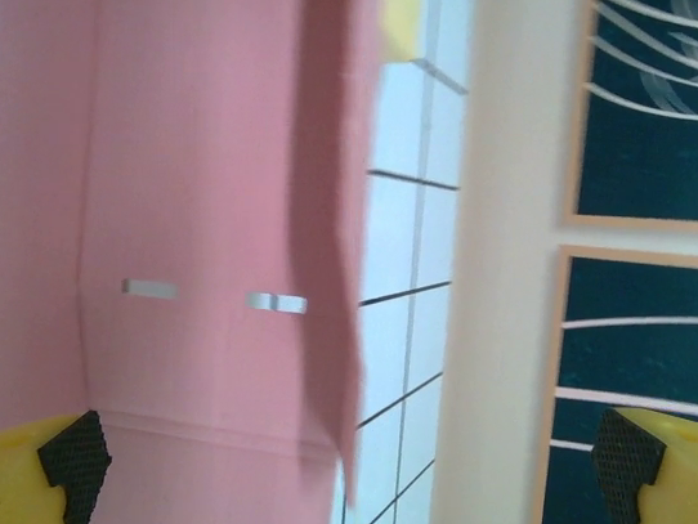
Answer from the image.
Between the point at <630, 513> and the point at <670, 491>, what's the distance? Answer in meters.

0.013 m.

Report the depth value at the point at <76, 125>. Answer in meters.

0.184 m.

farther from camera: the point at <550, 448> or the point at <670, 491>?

The point at <550, 448>.

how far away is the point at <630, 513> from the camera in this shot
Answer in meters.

0.084 m.

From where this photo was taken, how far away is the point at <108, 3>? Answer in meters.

0.188 m.

